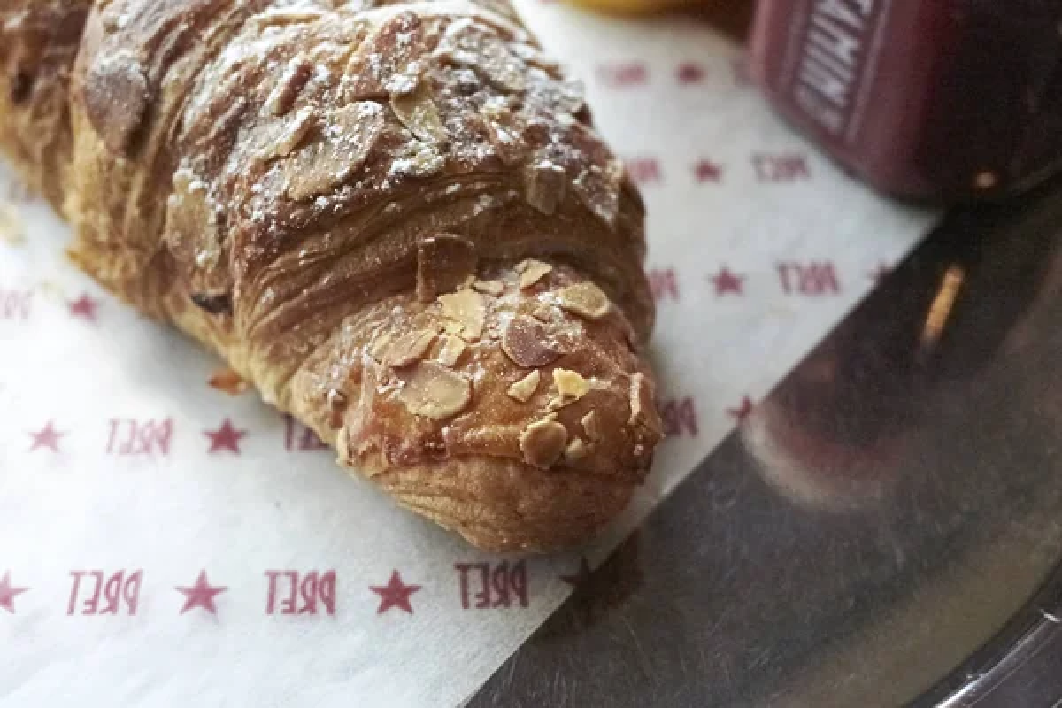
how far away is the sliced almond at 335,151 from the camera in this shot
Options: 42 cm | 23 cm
23 cm
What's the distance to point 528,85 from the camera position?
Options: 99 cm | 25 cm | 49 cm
25 cm
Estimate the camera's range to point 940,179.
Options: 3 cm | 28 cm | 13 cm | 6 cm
28 cm
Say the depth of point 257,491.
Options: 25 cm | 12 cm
25 cm
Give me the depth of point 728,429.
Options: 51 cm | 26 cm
26 cm
